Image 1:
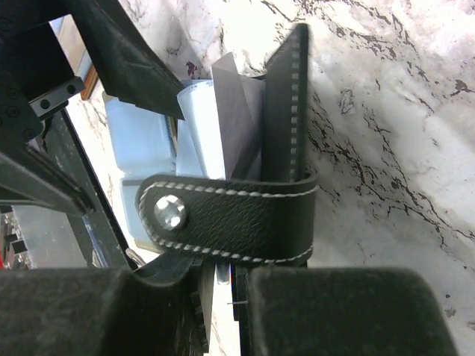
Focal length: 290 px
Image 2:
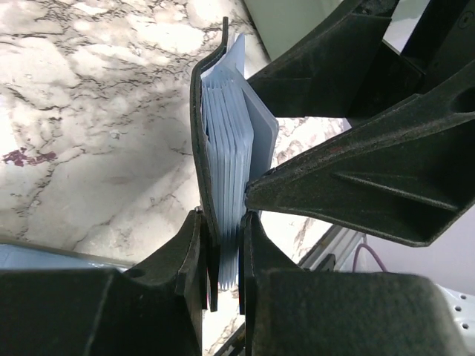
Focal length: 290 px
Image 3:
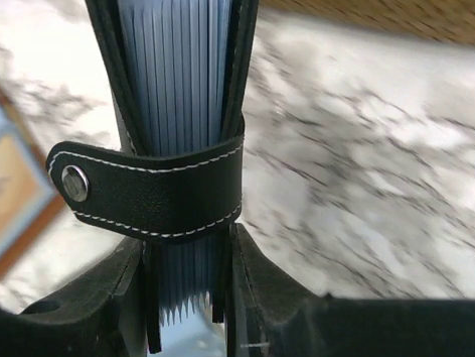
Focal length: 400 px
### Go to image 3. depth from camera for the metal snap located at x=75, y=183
3.8 inches, roughly.

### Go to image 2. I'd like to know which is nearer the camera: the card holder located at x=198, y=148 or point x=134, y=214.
Looks like the card holder located at x=198, y=148.

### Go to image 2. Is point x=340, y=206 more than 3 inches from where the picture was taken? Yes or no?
Yes.

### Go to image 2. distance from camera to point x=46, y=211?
Roughly 6.6 inches.

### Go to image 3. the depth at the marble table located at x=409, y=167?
The depth is 8.3 inches.

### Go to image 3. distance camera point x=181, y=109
Around 3.7 inches.

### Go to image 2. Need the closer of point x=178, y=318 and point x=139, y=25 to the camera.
It looks like point x=178, y=318 is nearer.

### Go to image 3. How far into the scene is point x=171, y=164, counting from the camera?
3.5 inches or so.

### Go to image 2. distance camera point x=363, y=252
Point x=363, y=252 sits about 27.5 inches away.

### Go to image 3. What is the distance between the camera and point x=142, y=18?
Its depth is about 3.4 inches.

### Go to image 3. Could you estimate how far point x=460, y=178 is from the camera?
Looks like 8.0 inches.

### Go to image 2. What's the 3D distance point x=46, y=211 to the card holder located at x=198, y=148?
About 5.0 inches.

